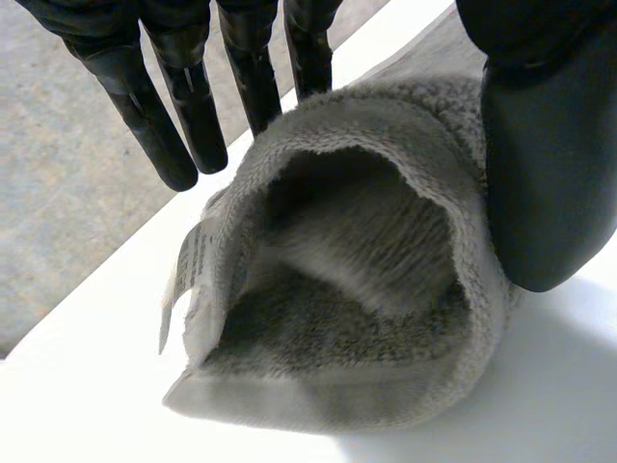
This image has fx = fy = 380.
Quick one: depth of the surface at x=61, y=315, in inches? About 22.3 inches.
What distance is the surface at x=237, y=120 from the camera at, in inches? About 25.7 inches.
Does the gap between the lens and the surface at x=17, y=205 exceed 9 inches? Yep.
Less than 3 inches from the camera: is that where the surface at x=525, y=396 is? Nope.
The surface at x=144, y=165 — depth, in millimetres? About 610 millimetres.
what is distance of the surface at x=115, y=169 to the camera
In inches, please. About 23.4 inches.
